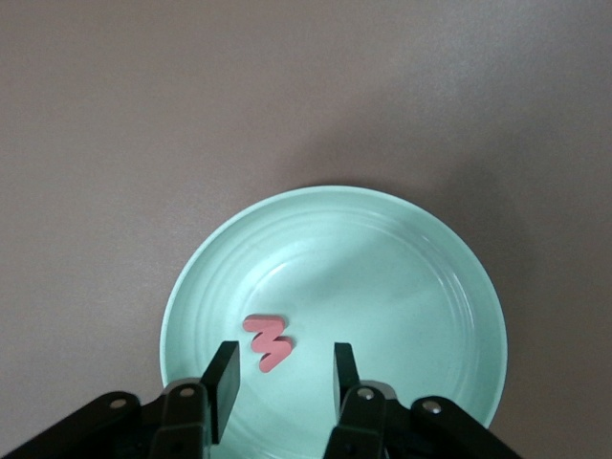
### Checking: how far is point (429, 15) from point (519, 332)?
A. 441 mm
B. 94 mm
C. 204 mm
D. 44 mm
C. 204 mm

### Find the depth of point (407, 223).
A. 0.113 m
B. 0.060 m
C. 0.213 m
C. 0.213 m

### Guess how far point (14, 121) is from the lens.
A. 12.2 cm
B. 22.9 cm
B. 22.9 cm

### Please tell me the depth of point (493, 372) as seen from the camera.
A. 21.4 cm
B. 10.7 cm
A. 21.4 cm

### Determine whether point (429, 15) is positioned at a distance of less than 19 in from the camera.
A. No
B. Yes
B. Yes

